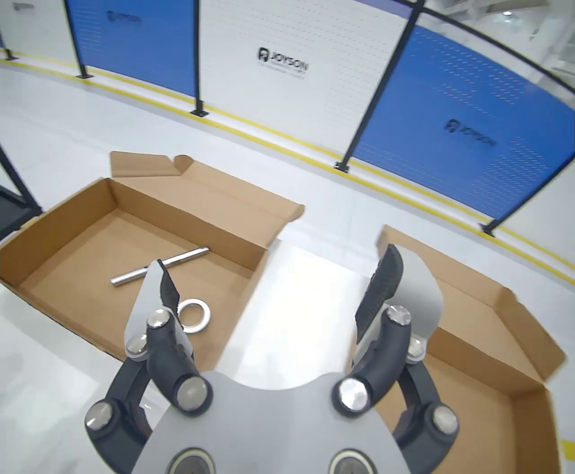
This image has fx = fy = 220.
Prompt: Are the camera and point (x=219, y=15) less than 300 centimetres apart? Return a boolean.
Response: True

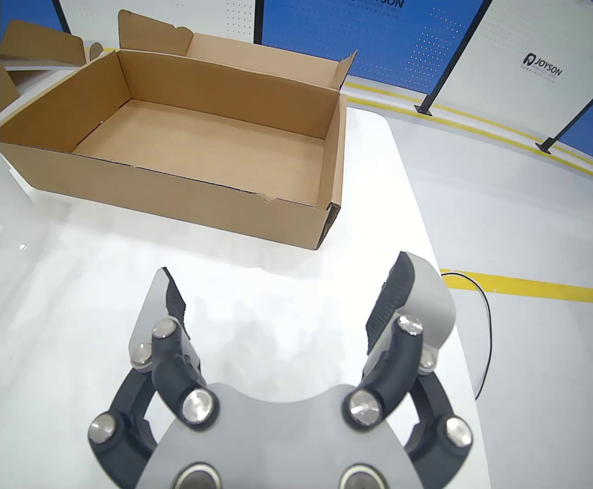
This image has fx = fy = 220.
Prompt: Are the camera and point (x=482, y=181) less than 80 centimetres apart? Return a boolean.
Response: False

